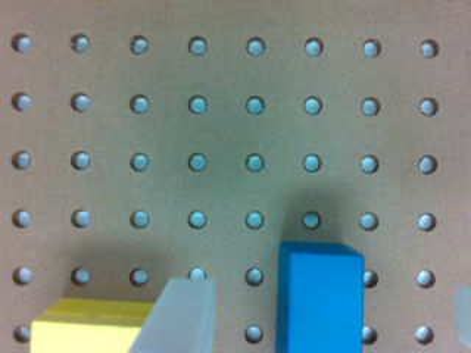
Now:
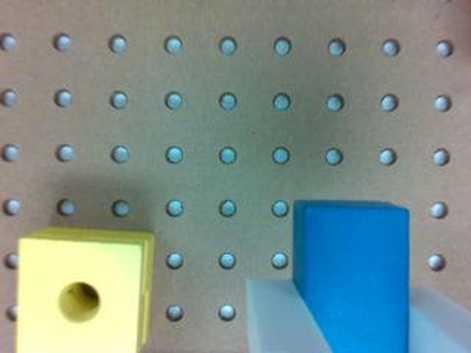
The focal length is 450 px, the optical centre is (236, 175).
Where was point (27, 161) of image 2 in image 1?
[40, 227]
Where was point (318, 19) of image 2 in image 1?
[350, 78]
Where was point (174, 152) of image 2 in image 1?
[197, 216]
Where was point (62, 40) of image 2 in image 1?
[80, 99]
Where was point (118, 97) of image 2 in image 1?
[139, 159]
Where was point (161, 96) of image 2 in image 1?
[184, 158]
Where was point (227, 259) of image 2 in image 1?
[253, 332]
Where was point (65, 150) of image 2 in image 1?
[81, 215]
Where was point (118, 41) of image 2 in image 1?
[140, 101]
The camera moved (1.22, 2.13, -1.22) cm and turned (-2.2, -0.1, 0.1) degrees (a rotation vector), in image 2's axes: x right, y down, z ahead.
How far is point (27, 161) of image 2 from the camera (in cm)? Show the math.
In image 1: (40, 227)
Lens distortion: small
Without the rotation = (40, 227) rotated by (2.2, 0.1, -0.1) degrees = (42, 210)
Disparity in y = 210 - 161 = 49 px
Pixels from centre = 210 - 175 = 35 px
Depth = (focal length * move down - pixels from centre * move ahead) / disparity = (450 * 2.13 - 35 * (-1.22)) / 49 = (958.5 - (-42.7)) / 49 = 1001.2 / 49 = 20.4 cm
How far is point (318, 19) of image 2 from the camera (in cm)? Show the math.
In image 1: (350, 78)
Lens distortion: small
Without the rotation = (350, 78) rotated by (2.2, 0.1, -0.1) degrees = (352, 60)
Disparity in y = 60 - 19 = 41 px
Pixels from centre = 60 - 175 = -115 px
Depth = (focal length * move down - pixels from centre * move ahead) / disparity = (450 * 2.13 - (-115) * (-1.22)) / 41 = (958.5 - 140.3) / 41 = 818.2 / 41 = 20.0 cm
